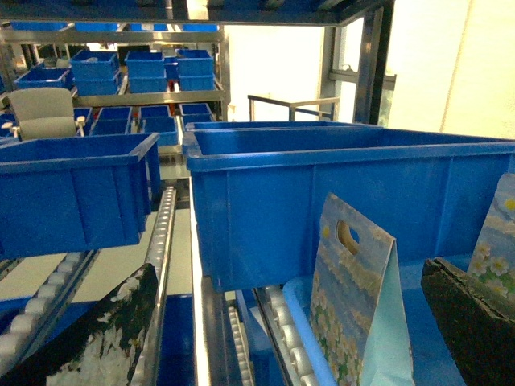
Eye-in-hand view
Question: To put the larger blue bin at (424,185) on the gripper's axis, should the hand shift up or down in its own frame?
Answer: Down

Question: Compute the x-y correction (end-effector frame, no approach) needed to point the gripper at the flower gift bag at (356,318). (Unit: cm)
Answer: Right by 6.4 centimeters, down by 13.6 centimeters

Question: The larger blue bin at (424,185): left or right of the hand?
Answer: Right

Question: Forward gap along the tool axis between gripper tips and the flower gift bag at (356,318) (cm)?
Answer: Approximately 9.3 centimeters

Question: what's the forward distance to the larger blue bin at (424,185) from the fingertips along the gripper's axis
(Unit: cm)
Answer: Approximately 29.2 centimeters

